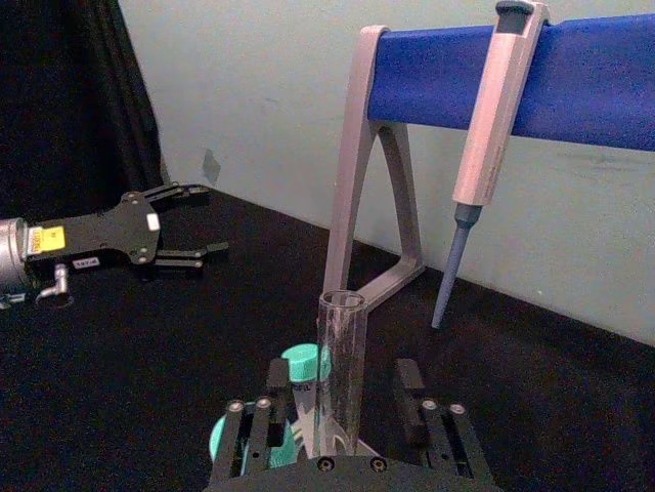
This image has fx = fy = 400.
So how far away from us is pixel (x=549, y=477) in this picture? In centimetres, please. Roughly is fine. 27 cm
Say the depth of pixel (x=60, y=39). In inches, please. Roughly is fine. 31 in
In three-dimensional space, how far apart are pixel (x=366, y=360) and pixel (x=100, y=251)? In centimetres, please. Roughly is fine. 25 cm
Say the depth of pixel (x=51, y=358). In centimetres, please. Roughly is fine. 39 cm
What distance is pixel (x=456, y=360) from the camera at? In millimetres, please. 366 mm
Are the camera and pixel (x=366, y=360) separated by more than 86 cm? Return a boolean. false
